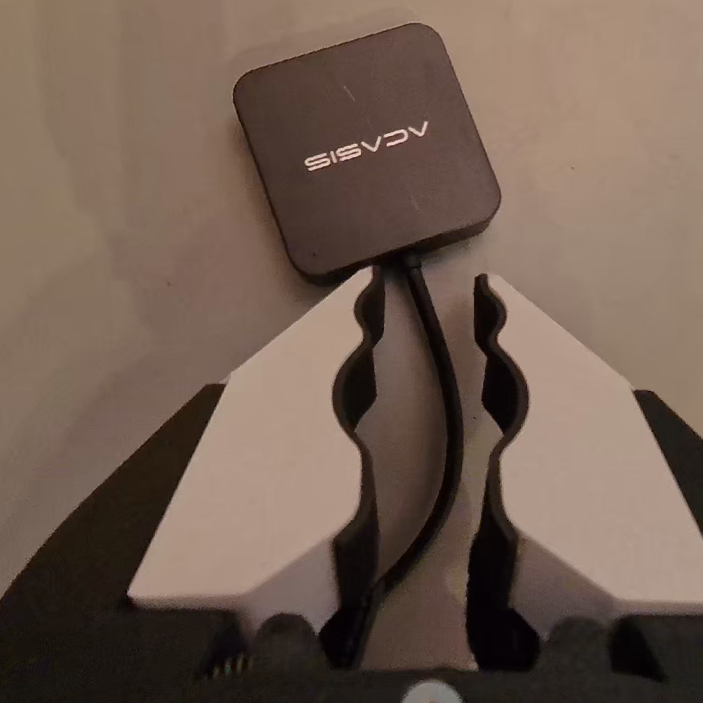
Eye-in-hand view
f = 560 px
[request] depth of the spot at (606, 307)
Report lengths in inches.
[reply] Approximately 6.2 inches
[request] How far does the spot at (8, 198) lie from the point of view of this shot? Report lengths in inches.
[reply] Approximately 6.7 inches
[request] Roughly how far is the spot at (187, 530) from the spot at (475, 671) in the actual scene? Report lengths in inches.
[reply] Approximately 1.6 inches
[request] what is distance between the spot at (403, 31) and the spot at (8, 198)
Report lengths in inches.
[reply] Approximately 4.7 inches
